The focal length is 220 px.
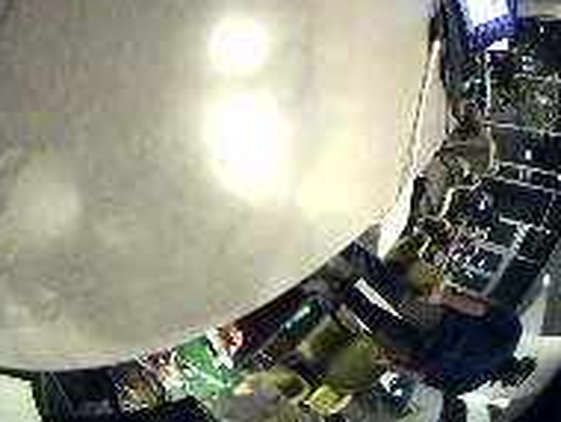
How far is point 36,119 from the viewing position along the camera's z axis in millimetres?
46

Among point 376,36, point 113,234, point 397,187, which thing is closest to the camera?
point 113,234

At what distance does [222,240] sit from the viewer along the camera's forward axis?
13.1 cm

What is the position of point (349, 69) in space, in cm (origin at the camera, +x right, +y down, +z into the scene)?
(6.0, -10.4, 14.8)

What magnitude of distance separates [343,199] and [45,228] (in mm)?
211

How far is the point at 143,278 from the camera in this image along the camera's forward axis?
10.8 centimetres

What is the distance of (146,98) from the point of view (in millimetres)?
70

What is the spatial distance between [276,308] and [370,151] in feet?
4.08

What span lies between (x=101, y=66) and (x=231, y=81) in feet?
0.20

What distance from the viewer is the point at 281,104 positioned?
0.385 feet

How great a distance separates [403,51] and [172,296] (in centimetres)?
32.9

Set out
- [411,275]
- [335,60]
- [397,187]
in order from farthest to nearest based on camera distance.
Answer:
[411,275], [397,187], [335,60]

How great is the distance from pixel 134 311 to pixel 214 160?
0.332 ft

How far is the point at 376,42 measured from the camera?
16.3cm

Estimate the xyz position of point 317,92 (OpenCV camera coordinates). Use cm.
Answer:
(2.7, -7.5, 13.3)

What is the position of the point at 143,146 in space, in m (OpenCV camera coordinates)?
(-0.057, -0.024, 0.079)

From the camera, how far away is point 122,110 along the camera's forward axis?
0.218 feet

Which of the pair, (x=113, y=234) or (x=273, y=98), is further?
(x=273, y=98)

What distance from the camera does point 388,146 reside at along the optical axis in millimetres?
240

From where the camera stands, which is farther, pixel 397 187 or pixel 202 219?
pixel 397 187

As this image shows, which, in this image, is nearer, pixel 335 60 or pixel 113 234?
pixel 113 234

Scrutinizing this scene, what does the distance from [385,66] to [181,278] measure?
252 mm

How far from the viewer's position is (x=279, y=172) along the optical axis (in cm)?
13.8
